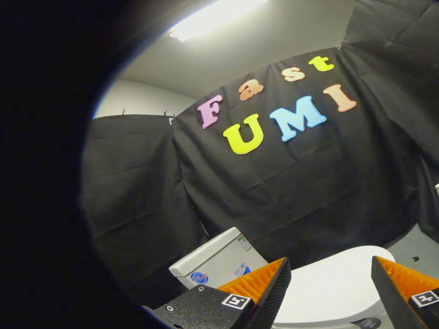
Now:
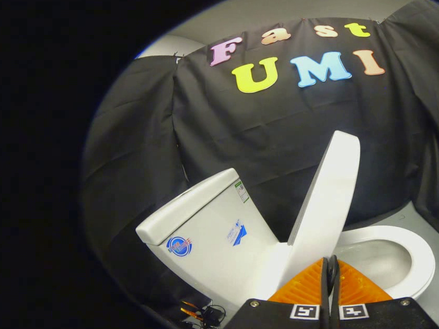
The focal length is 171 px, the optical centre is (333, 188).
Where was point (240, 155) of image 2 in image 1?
[248, 212]
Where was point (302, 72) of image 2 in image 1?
[282, 126]
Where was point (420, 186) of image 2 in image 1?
[420, 206]
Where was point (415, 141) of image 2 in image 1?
[404, 165]
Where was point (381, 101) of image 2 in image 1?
[360, 135]
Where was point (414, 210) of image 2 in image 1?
[420, 231]
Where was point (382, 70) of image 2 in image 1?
[354, 102]
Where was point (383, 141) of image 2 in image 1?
[372, 174]
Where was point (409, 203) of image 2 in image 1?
[416, 225]
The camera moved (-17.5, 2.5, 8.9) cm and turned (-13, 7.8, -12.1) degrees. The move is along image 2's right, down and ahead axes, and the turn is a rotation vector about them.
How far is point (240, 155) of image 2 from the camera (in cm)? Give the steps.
Match in image 1: (248, 212)
Lens distortion: too large to triangulate
Depth ≈ 91.2 cm
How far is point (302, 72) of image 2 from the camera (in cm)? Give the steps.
Match in image 1: (282, 126)
Lens distortion: too large to triangulate
Depth ≈ 88.9 cm
